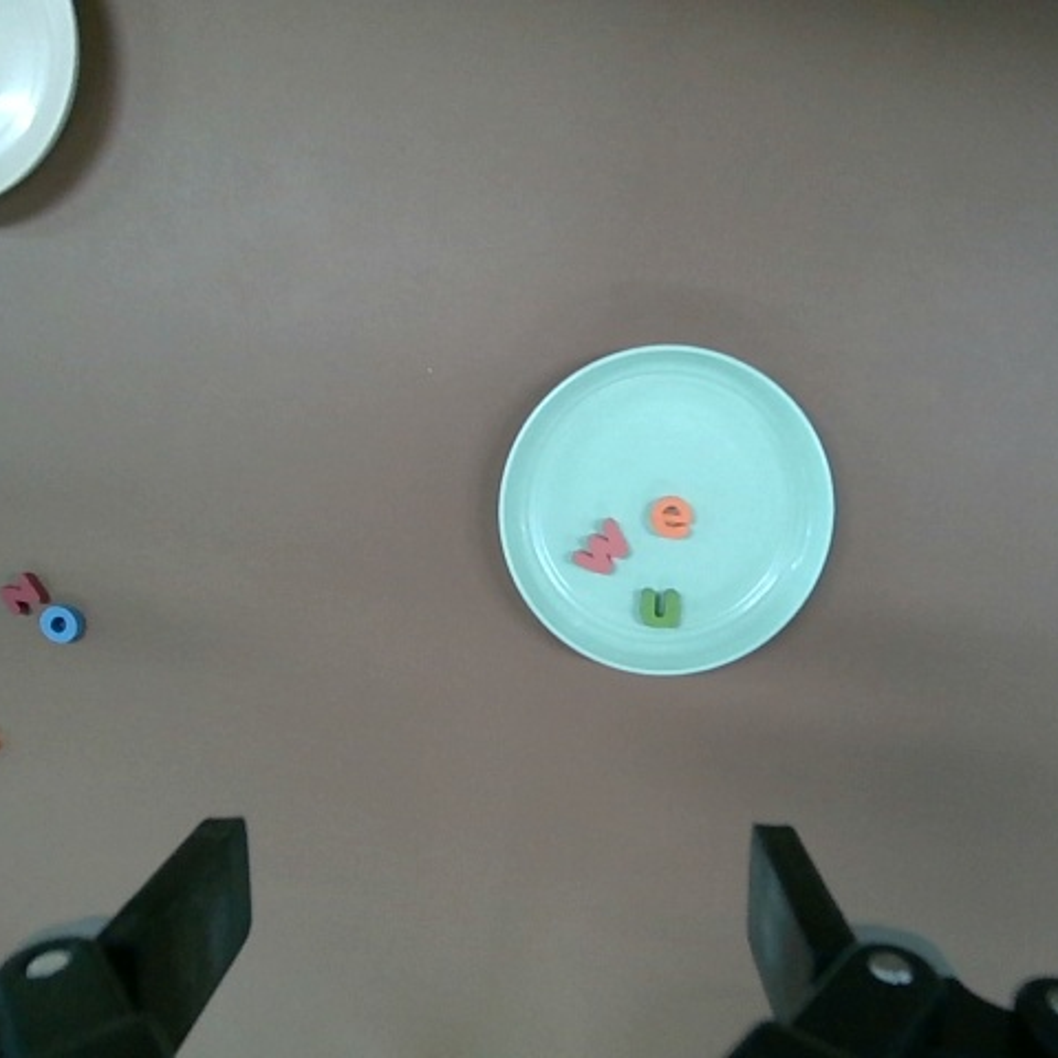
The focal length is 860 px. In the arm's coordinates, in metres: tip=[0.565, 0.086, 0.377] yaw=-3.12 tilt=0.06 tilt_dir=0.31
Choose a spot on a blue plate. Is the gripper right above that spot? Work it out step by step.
Blue plate: pixel (653, 424)
Spot straight below the gripper: (576, 548)
Error right in the image ≈ 0.048 m
Error up in the image ≈ 0.077 m
Image right, in the arm's axes = (cos(yaw), sin(yaw)) = (cos(-3.12), sin(-3.12)) = (-1.000, -0.022)
Image up, in the arm's axes = (-sin(yaw), cos(yaw)) = (0.022, -1.000)
Move = error right × image right + error up × image up = 0.048 × (-1.000, -0.022) + 0.077 × (0.022, -1.000) = (-0.046, -0.078) m
New position = tip + move = (0.565, 0.086) + (-0.046, -0.078) = (0.519, 0.008) m
Distance to move = √((-0.046)² + (-0.078)²) = 0.091 m
Lined up (within 0.02 m)? 0.091 ≥ 0.02, so no
